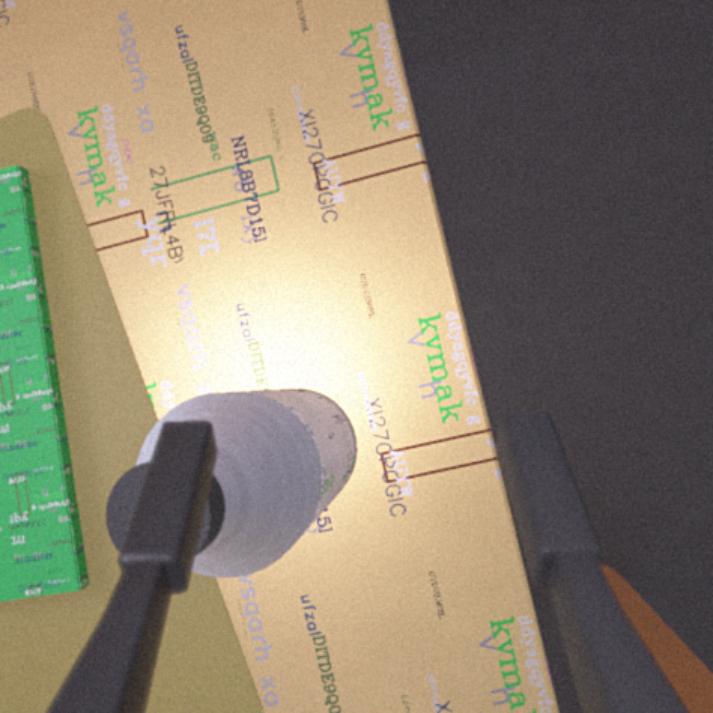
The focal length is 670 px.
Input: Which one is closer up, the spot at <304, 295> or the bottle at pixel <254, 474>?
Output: The bottle at pixel <254, 474>.
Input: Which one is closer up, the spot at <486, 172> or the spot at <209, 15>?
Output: The spot at <209, 15>.
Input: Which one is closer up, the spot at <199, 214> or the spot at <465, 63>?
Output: The spot at <199, 214>.
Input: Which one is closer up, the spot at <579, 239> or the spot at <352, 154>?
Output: The spot at <352, 154>.
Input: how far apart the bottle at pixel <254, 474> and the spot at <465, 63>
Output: 122.0 centimetres.
